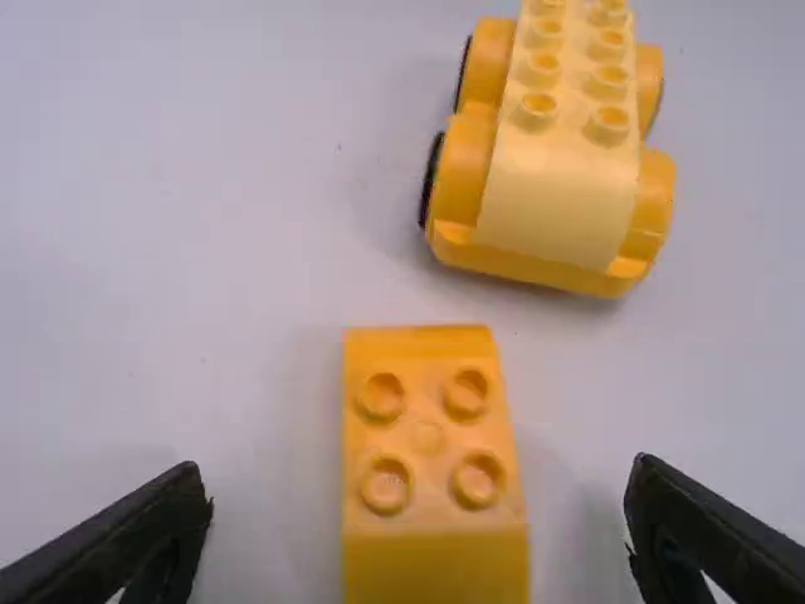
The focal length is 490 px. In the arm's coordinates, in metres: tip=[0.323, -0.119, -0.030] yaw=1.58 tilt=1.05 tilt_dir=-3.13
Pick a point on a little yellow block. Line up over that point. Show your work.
Little yellow block: at (434, 467)
Spot straight below the gripper: (415, 485)
Gap right in the image ≈ 0.003 m
Gap up in the image ≈ 0.000 m
Image right, in the arm's axes = (cos(yaw), sin(yaw)) = (cos(1.58), sin(1.58)) = (-0.009, 1.000)
Image up, in the arm's axes = (-sin(yaw), cos(yaw)) = (-1.000, -0.009)
Move = gap right · image right + gap up · image up = 0.003 · (-0.009, 1.000) + 0.000 · (-1.000, -0.009) = (0.000, 0.003) m
Target = tip + move = (0.323, -0.119) + (0.000, 0.003) = (0.323, -0.116) m
Length of the move = √(0.000² + 0.003²) = 0.003 m
Lined up already (within 0.02 m)? 0.003 < 0.02, so yes
